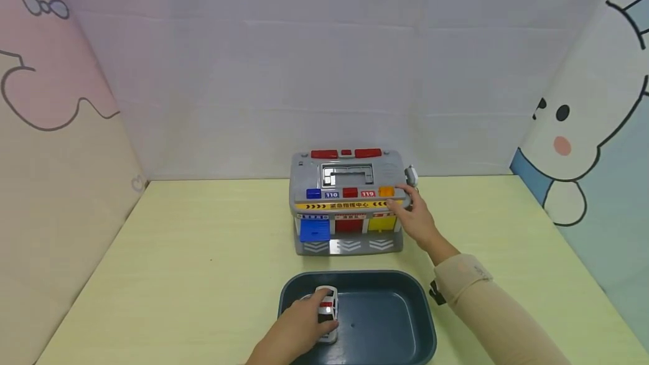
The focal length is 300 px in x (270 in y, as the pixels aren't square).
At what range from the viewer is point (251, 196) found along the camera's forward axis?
0.795m

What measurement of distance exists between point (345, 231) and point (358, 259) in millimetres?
71

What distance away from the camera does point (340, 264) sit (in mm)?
603

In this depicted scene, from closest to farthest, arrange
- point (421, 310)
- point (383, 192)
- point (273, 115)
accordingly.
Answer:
point (421, 310), point (383, 192), point (273, 115)

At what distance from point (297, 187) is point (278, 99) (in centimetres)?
21.9

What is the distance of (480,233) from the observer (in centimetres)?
64.0

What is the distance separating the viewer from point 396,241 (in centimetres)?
62.9

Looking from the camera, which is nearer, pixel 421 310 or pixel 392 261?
pixel 421 310

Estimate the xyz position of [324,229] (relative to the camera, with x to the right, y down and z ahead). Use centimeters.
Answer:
(0.0, 9.7, 54.8)

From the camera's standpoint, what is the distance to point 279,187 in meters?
0.839

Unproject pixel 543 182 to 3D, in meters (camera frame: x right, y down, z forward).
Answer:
(0.514, 0.000, 0.687)

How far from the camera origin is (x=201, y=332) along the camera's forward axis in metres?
0.508

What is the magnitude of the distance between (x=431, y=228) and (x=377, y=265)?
6.03 inches

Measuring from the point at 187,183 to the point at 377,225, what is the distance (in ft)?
1.775

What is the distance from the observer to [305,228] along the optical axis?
0.550 metres

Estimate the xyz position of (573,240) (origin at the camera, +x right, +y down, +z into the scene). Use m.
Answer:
(0.511, 0.132, 0.597)

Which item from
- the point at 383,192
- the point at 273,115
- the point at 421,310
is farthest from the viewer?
the point at 273,115

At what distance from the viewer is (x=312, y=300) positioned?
451mm

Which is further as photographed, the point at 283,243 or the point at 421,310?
the point at 283,243

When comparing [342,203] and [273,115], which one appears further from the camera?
[273,115]

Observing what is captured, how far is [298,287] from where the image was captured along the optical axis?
0.522 meters

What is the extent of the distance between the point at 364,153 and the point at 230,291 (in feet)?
1.312

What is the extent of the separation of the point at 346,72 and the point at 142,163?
22.04 inches
